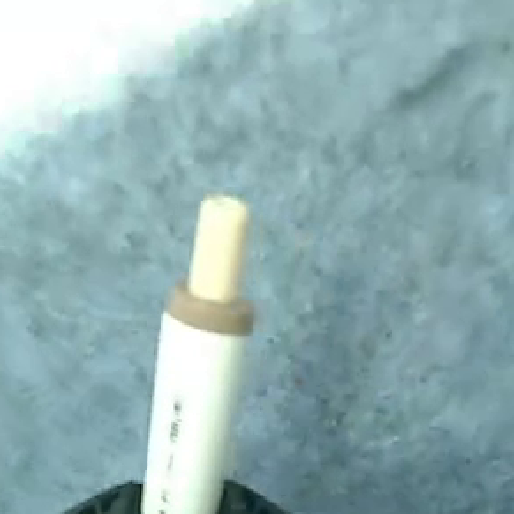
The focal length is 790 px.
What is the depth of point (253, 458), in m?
0.16
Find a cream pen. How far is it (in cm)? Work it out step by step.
Pixel: (189, 393)
Endpoints: (145, 484), (219, 495)
Apparent size = sqrt((219 - 145)^2 + (495 - 484)^2) = 75 px
True size ≈ 1.1 cm
Depth = focal length * true size / apparent size = 790 * 1.1 / 75 = 11.6 cm
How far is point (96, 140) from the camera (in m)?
0.13
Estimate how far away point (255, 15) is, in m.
0.12
